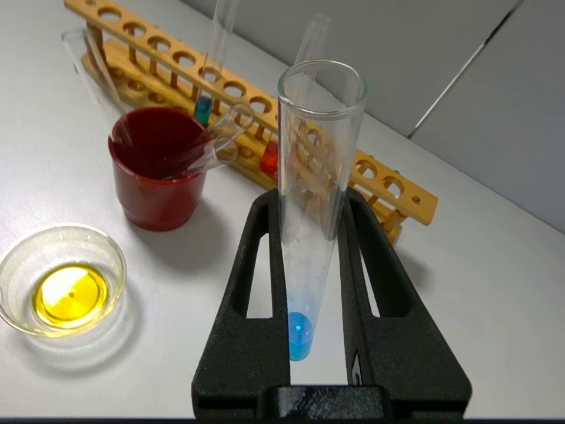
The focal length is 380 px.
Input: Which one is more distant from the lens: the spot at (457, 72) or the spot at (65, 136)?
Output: The spot at (457, 72).
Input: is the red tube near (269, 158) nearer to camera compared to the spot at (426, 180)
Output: Yes.
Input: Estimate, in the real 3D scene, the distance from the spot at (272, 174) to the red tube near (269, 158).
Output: 21 millimeters.
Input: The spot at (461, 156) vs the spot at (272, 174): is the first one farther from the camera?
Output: Yes.
